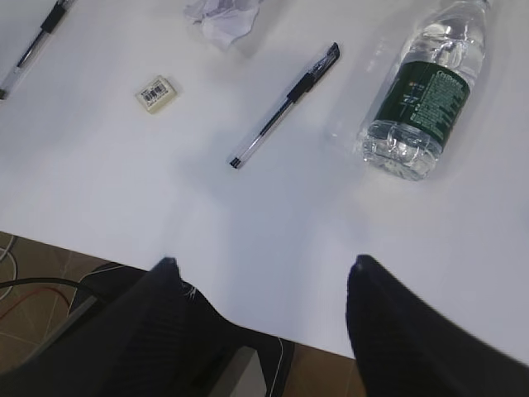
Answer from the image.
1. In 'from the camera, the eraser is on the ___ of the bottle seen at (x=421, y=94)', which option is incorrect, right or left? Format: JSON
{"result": "right"}
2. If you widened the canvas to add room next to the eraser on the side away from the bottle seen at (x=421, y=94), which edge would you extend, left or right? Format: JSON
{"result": "left"}
